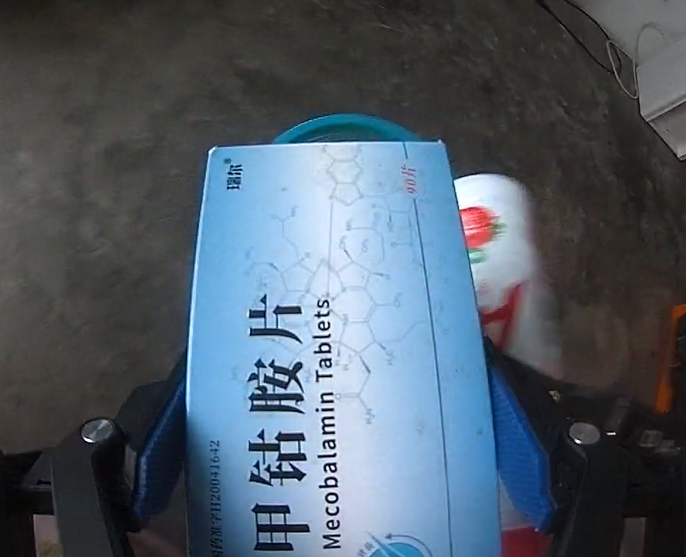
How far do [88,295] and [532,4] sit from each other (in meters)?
1.252

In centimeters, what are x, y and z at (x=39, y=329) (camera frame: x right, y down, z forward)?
(-40.2, 7.8, 47.7)

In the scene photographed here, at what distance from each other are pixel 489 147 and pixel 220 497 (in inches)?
32.51

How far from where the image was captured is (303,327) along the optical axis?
0.100 metres

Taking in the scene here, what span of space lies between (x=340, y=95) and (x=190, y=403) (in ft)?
2.251

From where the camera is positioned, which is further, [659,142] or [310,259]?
[659,142]

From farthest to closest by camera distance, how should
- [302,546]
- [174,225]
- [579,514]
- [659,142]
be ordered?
[659,142]
[174,225]
[302,546]
[579,514]

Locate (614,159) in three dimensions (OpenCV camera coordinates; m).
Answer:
(0.711, -0.292, 0.948)

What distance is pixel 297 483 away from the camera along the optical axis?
0.087 m

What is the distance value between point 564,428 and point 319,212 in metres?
0.078

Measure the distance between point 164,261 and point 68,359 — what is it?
191mm

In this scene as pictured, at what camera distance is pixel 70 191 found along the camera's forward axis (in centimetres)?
51.6

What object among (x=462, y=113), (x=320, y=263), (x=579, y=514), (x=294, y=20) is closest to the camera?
(x=579, y=514)

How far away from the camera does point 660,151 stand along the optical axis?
1.072 metres

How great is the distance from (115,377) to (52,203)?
0.256 metres

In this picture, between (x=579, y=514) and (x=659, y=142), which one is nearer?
(x=579, y=514)

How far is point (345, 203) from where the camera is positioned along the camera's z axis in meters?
0.113

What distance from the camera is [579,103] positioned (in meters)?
0.933

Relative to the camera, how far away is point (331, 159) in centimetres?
11.8

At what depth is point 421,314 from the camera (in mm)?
103

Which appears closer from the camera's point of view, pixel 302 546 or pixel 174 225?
pixel 302 546

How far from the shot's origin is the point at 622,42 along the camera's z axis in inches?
42.58

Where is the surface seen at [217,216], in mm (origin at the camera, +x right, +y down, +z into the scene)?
(-33, -16, 110)
